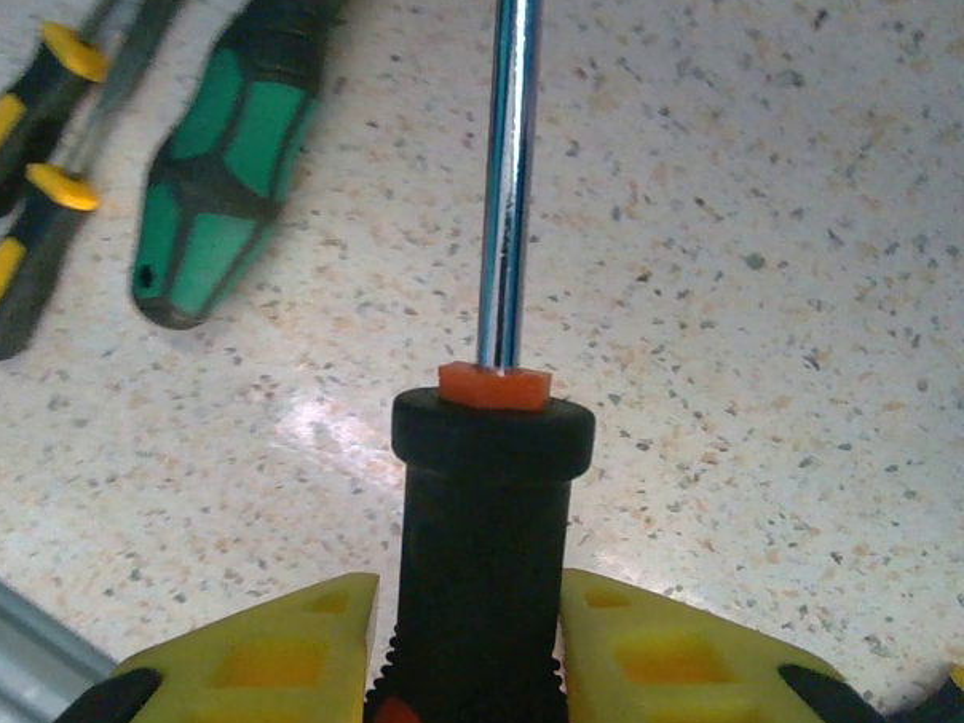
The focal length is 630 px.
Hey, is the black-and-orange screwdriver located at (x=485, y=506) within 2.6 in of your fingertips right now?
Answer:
yes
